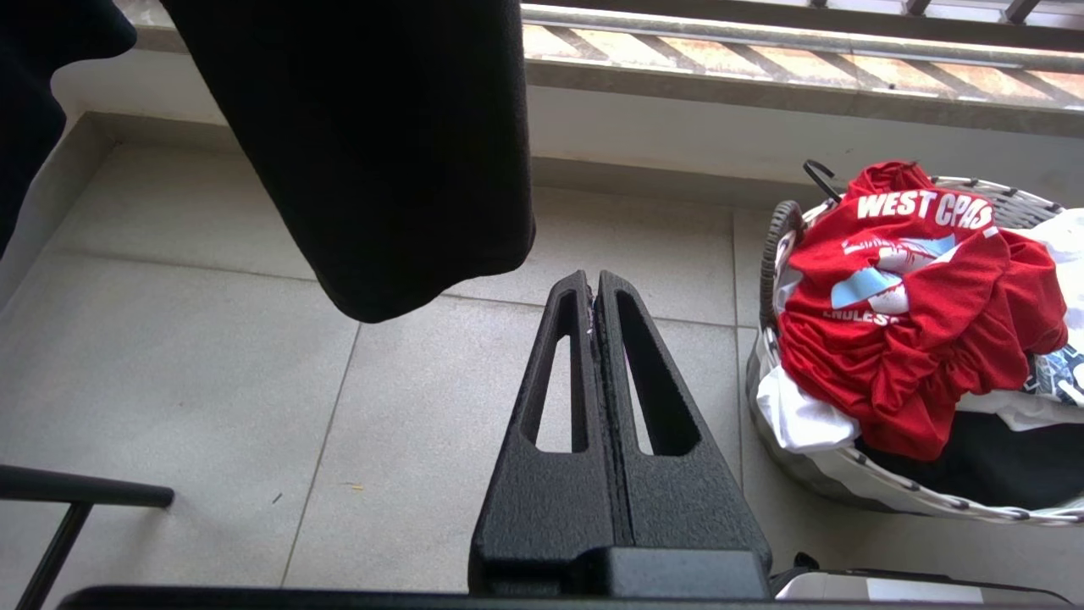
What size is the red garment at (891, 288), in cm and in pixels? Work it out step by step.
Real span ≈ 20.7 cm
Edge pixels: (818, 220), (998, 388)
Apparent span = √((998 − 818)² + (388 − 220)²) = 246 px
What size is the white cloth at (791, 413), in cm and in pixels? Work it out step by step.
Real span ≈ 8.0 cm
Edge pixels: (758, 390), (837, 447)
Apparent span = √((837 − 758)² + (447 − 390)²) = 97 px
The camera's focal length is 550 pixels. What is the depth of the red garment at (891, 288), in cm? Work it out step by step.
Distance = focal length × real span / apparent span = 550 × 20.7 / 246 = 46.3 cm
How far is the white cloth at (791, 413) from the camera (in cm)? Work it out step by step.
Distance = focal length × real span / apparent span = 550 × 8.0 / 97 = 45.4 cm
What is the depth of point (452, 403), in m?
0.818
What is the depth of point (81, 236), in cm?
95.8
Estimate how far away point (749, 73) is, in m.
0.729
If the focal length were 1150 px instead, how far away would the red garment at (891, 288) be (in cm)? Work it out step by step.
Distance = focal length × real span / apparent span = 1150 × 20.7 / 246 = 96.8 cm
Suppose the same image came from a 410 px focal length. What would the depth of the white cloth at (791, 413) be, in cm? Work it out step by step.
Distance = focal length × real span / apparent span = 410 × 8.0 / 97 = 33.8 cm
